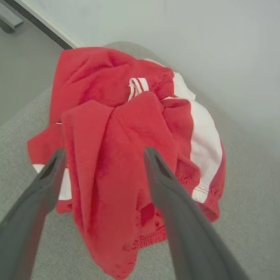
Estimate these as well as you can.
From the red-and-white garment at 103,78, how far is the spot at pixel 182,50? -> About 32.4 cm.
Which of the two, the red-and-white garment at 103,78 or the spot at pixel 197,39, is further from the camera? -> Farther: the spot at pixel 197,39
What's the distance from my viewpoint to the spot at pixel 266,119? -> The depth is 55.7 cm.
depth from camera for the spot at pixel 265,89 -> It's 50.3 cm away.
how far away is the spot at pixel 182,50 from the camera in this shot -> I'd say 50.1 cm.
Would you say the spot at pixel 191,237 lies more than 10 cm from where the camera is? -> No.
